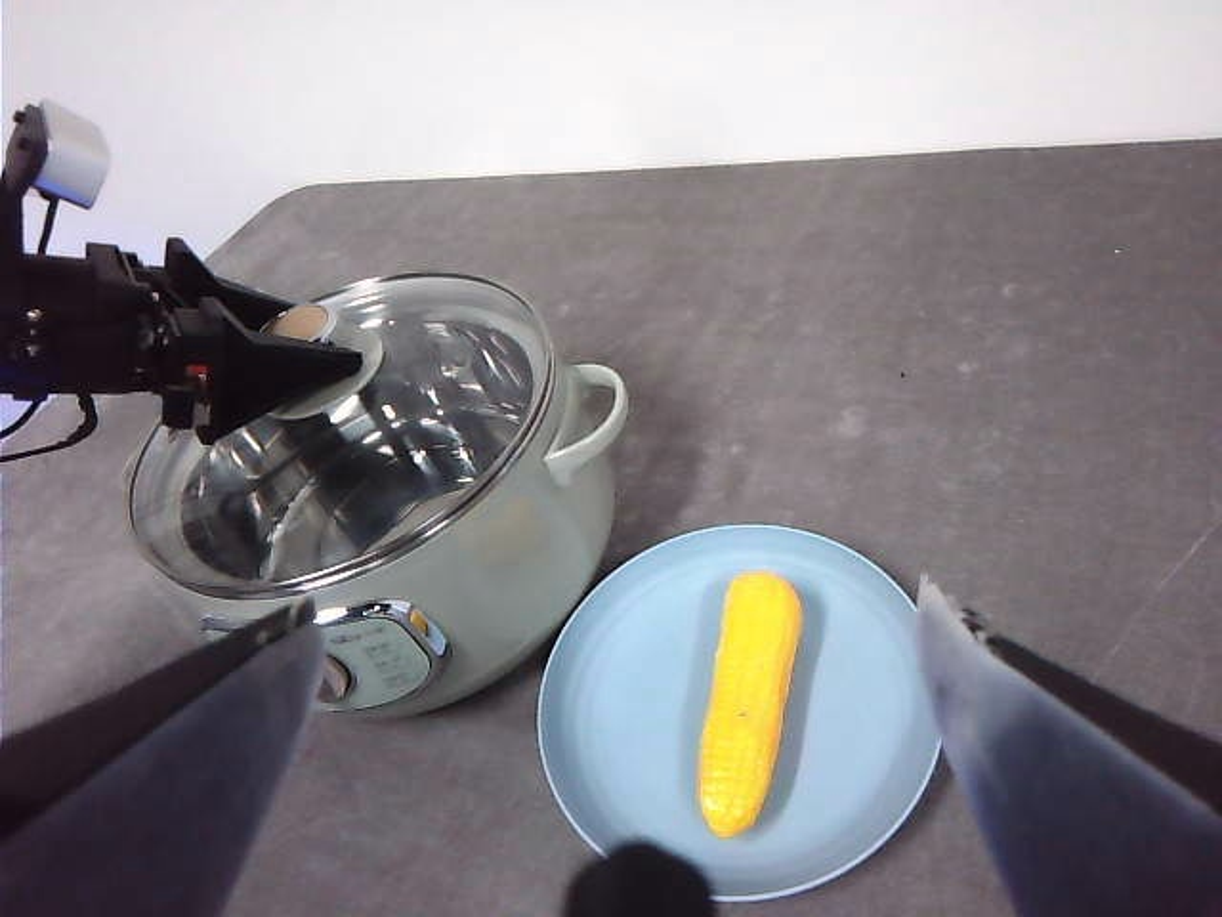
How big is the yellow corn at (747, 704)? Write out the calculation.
True size ≈ 12.8 cm
Opposite edges: (726, 835), (769, 573)
Size in pixels = √((769 - 726)² + (835 - 573)²) = 266 px
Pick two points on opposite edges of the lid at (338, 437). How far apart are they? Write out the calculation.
True size ≈ 23.2 cm
Opposite edges: (169, 574), (516, 296)
Size in pixels = √((516 - 169)² + (574 - 296)²) = 445 px
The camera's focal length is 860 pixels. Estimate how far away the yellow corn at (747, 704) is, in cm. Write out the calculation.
Distance = focal length · true size / size in pixels = 860 · 12.8 / 266 = 41.4 cm
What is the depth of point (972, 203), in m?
0.689
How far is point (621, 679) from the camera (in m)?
0.462
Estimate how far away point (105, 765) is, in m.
0.081
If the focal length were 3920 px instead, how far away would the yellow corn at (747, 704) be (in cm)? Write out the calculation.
Distance = focal length · true size / size in pixels = 3920 · 12.8 / 266 = 188.6 cm
